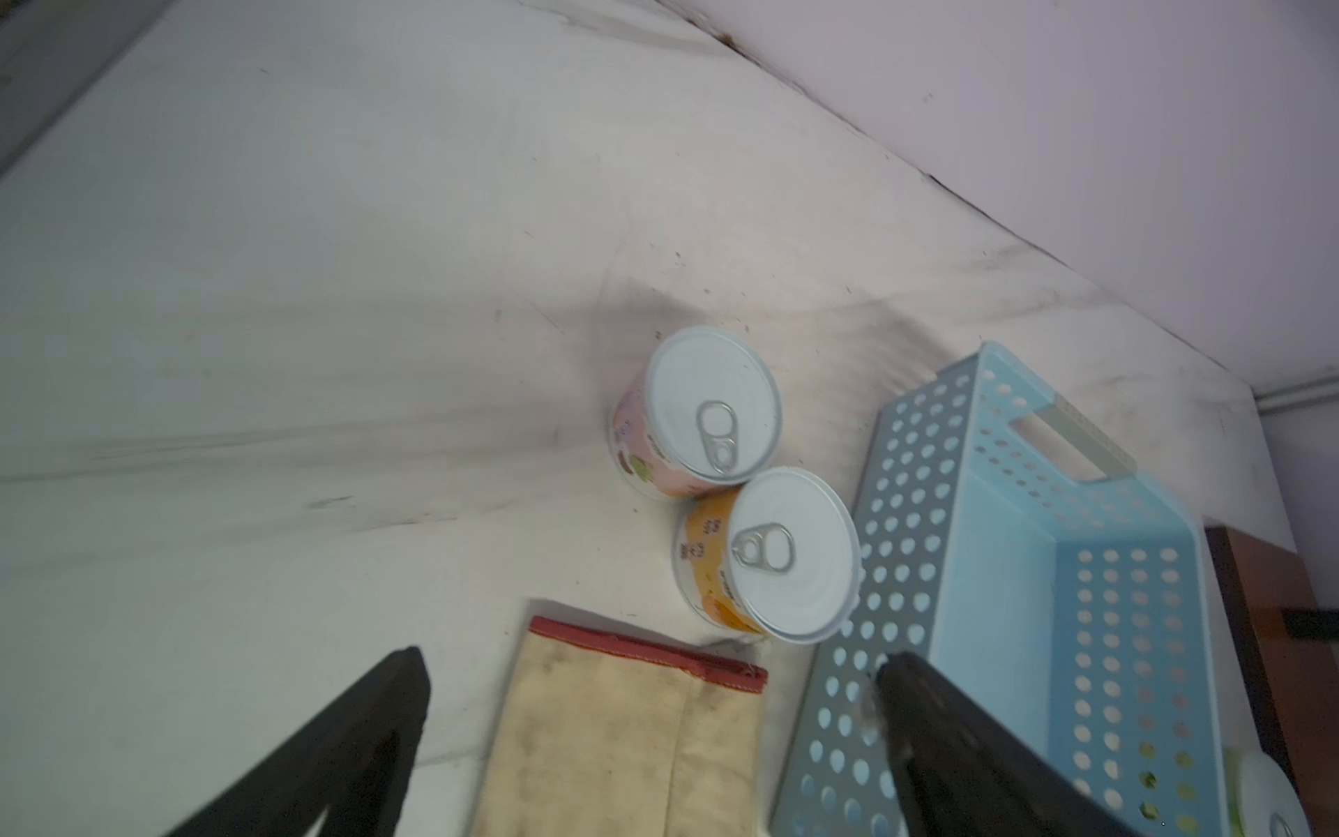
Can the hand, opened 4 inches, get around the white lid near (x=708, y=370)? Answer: yes
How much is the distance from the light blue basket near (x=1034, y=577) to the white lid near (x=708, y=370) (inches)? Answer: 12.6
